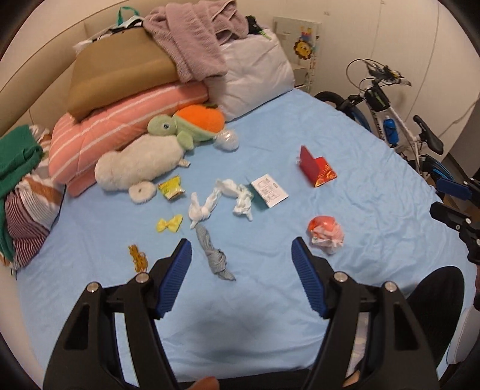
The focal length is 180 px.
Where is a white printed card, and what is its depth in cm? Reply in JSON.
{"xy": [269, 194], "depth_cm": 46.3}
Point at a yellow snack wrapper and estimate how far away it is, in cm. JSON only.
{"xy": [171, 187], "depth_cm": 44.5}
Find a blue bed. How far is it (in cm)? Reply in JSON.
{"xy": [374, 186], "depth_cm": 47.2}
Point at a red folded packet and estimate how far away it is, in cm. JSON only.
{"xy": [316, 171], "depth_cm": 43.5}
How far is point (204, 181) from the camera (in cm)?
48.9
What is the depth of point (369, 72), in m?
0.455
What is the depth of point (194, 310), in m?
0.310
